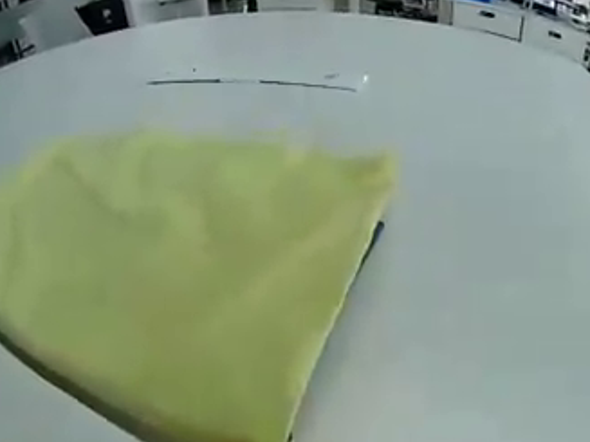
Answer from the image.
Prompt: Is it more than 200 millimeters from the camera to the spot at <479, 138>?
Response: Yes

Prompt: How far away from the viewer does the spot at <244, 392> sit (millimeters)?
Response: 131 millimeters

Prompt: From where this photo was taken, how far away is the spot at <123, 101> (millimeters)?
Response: 446 millimeters

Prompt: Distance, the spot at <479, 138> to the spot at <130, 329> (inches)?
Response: 12.5 inches

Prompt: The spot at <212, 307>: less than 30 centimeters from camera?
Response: Yes

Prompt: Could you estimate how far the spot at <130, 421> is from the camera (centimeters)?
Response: 12.7 centimeters

